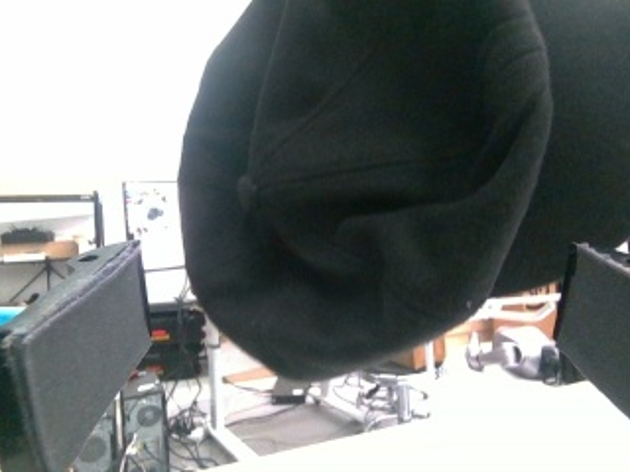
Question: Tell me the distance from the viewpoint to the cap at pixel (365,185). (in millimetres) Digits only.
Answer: 194

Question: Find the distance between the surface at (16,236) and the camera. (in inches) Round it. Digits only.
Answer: 108

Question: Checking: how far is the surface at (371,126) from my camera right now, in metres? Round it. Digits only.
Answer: 0.20

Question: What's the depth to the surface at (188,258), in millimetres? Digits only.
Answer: 256

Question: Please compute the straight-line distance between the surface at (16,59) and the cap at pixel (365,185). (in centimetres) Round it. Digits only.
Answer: 342

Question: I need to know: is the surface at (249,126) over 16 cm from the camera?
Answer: Yes

